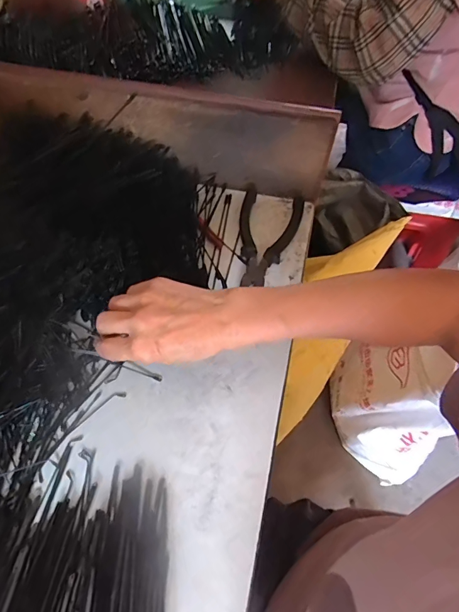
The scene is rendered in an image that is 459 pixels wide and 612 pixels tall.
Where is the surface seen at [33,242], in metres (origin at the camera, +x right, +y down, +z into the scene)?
(-0.177, -0.057, 0.356)

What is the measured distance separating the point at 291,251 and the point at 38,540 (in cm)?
37.1

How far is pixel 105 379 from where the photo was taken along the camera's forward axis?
0.38 meters

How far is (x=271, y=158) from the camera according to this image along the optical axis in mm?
466

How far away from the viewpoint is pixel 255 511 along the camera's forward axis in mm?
325

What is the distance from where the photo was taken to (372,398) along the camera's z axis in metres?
0.88

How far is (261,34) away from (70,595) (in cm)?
84.7

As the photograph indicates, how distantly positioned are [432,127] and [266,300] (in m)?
0.63

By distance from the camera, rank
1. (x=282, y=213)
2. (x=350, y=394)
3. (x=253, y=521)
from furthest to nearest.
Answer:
(x=350, y=394)
(x=282, y=213)
(x=253, y=521)

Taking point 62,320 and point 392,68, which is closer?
point 62,320

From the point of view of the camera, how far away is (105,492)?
329 mm

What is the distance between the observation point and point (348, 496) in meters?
1.02

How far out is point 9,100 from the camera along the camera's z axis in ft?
1.54

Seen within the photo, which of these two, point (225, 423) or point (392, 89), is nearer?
point (225, 423)

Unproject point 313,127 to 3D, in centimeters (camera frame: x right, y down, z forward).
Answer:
(9.2, -19.6, 43.2)

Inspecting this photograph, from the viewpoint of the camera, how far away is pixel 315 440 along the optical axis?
1063 mm

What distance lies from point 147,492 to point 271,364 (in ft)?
0.53

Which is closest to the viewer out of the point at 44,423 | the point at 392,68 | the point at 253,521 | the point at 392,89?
the point at 253,521

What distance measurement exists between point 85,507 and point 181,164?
1.308 feet

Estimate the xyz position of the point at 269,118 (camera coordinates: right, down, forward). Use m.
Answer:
(0.043, -0.202, 0.426)

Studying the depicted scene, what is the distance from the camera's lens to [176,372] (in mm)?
381

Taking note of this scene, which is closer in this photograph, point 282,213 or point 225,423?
point 225,423

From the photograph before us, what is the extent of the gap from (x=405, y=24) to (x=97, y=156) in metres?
0.47
